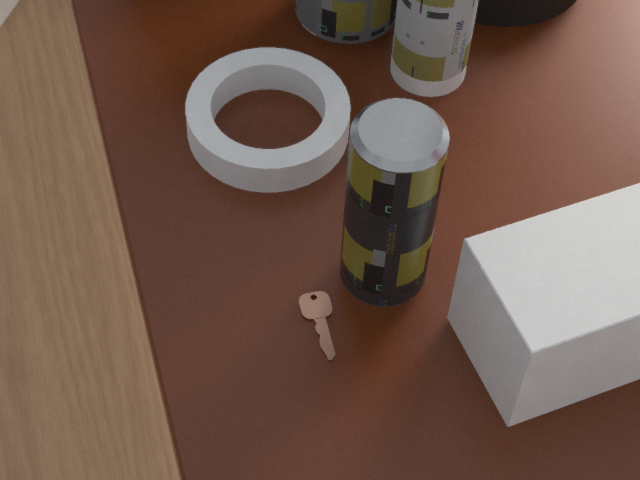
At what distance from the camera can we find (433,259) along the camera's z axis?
753 mm

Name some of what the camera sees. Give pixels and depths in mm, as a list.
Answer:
- can (391, 199): 643 mm

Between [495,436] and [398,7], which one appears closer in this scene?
[495,436]

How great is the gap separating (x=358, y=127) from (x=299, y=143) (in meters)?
0.142

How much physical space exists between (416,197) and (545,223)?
0.079 meters

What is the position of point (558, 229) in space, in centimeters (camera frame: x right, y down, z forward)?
(13.2, -0.6, 66.8)

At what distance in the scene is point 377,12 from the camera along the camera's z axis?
84.1 centimetres

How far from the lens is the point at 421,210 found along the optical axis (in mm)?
657

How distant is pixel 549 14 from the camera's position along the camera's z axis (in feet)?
2.877

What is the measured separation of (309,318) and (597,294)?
0.174 m

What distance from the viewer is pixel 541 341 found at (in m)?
0.623

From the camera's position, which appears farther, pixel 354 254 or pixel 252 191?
pixel 252 191

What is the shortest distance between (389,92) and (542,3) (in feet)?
0.434

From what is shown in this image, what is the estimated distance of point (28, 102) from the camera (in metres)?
2.064

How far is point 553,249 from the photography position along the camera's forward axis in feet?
2.163

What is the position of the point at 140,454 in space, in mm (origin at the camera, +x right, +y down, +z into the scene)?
(-250, 298, 1675)

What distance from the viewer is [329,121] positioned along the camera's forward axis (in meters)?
0.788

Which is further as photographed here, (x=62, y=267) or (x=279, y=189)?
(x=62, y=267)
